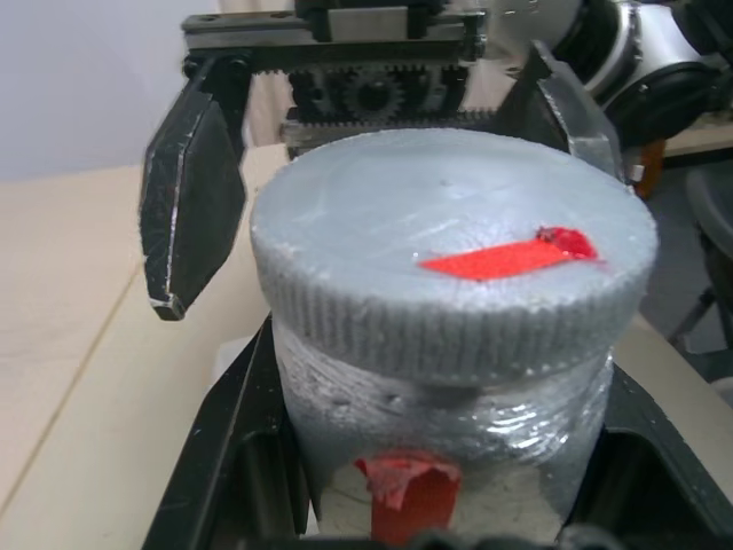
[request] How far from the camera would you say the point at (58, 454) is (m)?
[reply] about 0.254 metres
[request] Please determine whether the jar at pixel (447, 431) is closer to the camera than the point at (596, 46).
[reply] yes
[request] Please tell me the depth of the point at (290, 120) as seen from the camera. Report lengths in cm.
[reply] about 13.9 centimetres
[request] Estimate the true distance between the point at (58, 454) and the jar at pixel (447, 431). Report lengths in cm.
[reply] about 28.5 centimetres
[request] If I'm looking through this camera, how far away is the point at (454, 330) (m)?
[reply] about 0.048 metres
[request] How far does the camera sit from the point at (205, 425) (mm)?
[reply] about 60 millimetres
